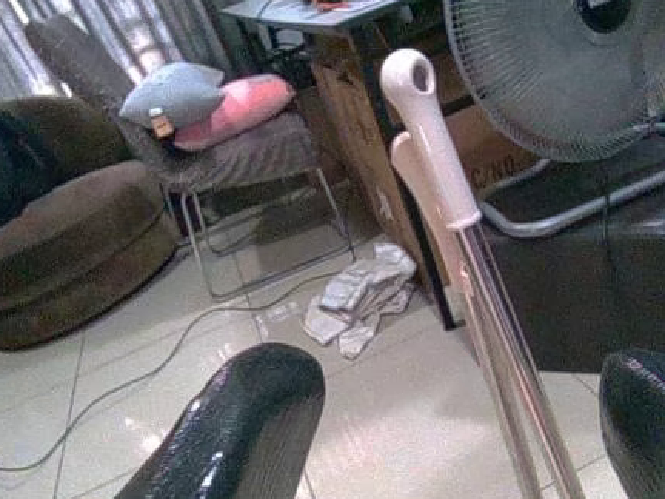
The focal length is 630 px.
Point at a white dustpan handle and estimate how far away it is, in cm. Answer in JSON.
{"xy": [408, 73], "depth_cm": 34.8}
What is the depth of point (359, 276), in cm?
151.6
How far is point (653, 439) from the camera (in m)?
0.083
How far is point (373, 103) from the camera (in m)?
1.151
